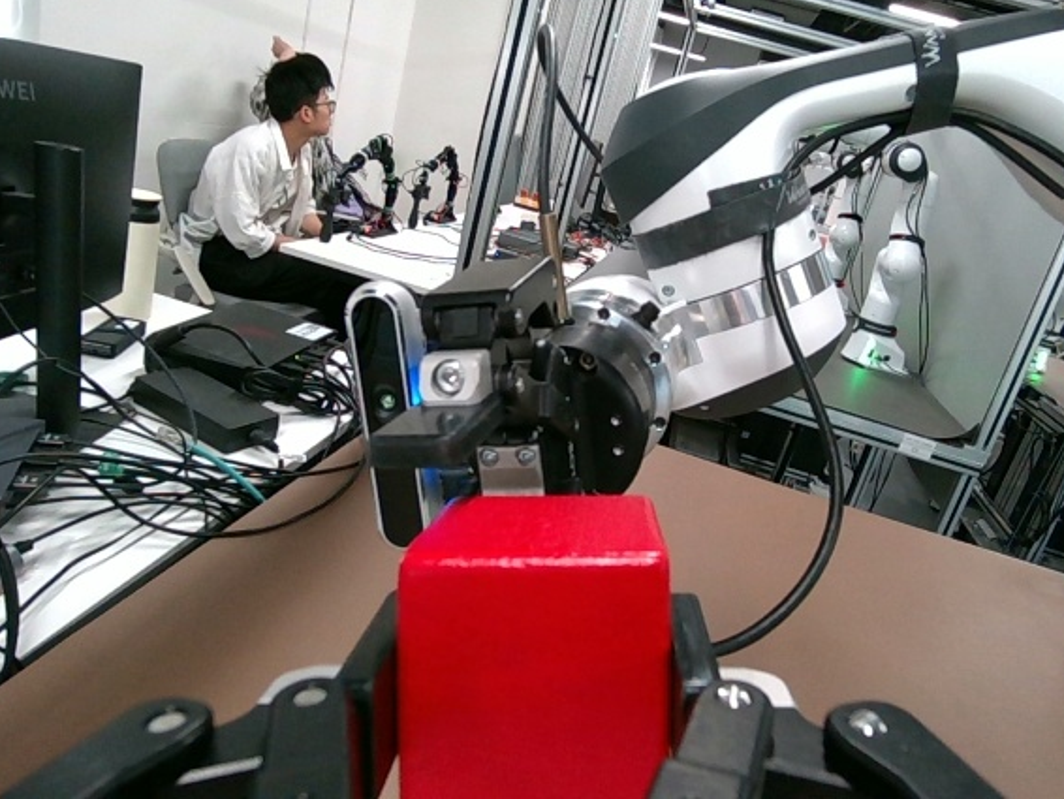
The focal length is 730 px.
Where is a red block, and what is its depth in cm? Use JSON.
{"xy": [532, 600], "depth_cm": 12.7}
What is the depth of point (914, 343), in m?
2.564
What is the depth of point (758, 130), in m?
0.346
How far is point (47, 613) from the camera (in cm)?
57.3
